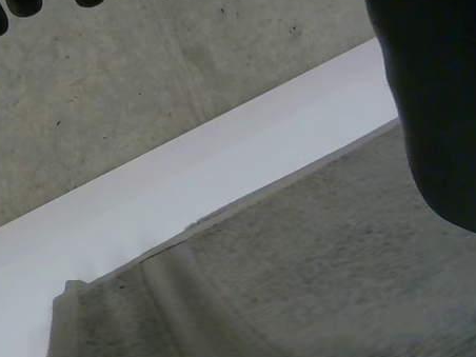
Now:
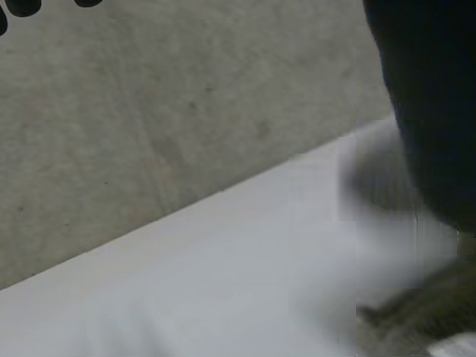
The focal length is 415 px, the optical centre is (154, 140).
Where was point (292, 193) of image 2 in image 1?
[332, 88]
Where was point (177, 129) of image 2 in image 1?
[208, 36]
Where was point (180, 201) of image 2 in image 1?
[214, 110]
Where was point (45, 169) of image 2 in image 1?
[79, 82]
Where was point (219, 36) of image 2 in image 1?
out of view
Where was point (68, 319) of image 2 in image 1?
[125, 212]
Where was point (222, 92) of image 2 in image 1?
out of view
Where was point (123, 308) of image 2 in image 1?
[180, 195]
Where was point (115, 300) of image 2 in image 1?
[169, 191]
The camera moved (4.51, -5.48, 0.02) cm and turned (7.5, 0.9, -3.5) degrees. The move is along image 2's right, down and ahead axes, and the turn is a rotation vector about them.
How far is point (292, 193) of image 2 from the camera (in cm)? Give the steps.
Same point in image 1: (332, 88)
Lens distortion: small
With the camera's turn undone = (332, 88) rotated by (-7.5, -0.9, 3.5) degrees = (324, 153)
Disparity in y = 153 - 193 = -40 px
Pixels from centre = 153 - 140 = 13 px
Depth = (focal length * move down - pixels from centre * move ahead) / disparity = (415 * (-5.48) - 13 * 0.02) / (-40) = (-2274.2 - 0.26) / (-40) = -2274.46 / (-40) = 56.9 cm
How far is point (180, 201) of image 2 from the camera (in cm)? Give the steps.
Same point in image 1: (214, 110)
Lens distortion: small
With the camera's turn undone = (214, 110) rotated by (-7.5, -0.9, 3.5) degrees = (207, 168)
Disparity in y = 168 - 201 = -33 px
Pixels from centre = 168 - 140 = 28 px
Depth = (focal length * move down - pixels from centre * move ahead) / disparity = (415 * (-5.48) - 28 * 0.02) / (-33) = (-2274.2 - 0.56) / (-33) = -2274.76 / (-33) = 68.9 cm
